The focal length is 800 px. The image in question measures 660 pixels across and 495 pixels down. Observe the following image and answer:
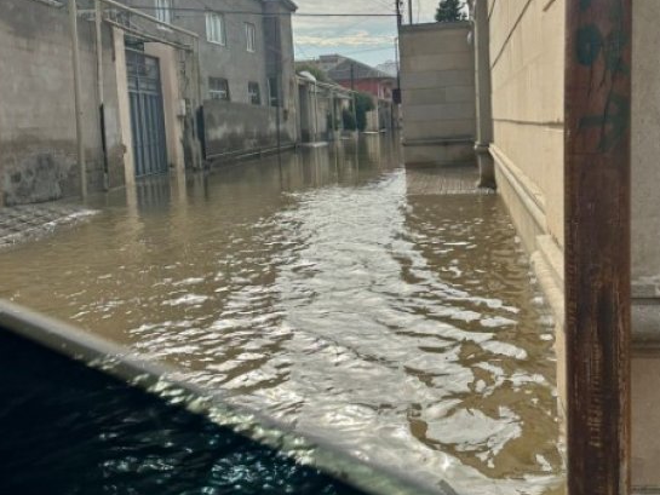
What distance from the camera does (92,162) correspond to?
16.4m

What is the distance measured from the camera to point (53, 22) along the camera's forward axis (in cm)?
1486

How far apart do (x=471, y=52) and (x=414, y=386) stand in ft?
49.6

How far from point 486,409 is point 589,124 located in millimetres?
1956

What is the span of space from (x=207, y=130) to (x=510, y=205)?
55.3 ft

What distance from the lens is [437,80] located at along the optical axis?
18.8 m

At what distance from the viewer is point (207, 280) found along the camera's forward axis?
7064mm

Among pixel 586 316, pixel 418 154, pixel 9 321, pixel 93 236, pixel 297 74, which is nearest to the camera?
pixel 586 316

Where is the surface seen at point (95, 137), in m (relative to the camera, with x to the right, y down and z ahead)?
(-4.83, -2.27, 16.64)

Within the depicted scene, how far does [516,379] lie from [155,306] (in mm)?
3069

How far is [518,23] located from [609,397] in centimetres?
522

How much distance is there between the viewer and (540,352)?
452cm

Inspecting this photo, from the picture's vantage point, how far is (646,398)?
2613mm

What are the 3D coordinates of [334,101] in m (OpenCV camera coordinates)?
(0.32, -9.59, 52.36)

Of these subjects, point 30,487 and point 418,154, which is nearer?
point 30,487

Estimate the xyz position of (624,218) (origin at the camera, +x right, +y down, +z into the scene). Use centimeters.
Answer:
(80, -8, 216)

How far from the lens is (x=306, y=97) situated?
41590mm

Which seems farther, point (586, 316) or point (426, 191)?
point (426, 191)

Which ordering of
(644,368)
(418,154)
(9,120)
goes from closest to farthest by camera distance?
(644,368), (9,120), (418,154)

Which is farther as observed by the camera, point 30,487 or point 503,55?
point 503,55

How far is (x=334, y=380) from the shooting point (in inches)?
169

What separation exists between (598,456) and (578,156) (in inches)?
33.7

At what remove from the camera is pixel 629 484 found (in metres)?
2.29
